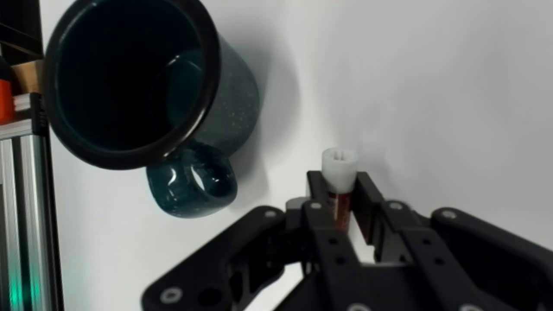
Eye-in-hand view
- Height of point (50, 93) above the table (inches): 3.6
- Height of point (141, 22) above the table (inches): 2.5
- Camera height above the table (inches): 9.1
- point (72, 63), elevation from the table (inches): 3.3
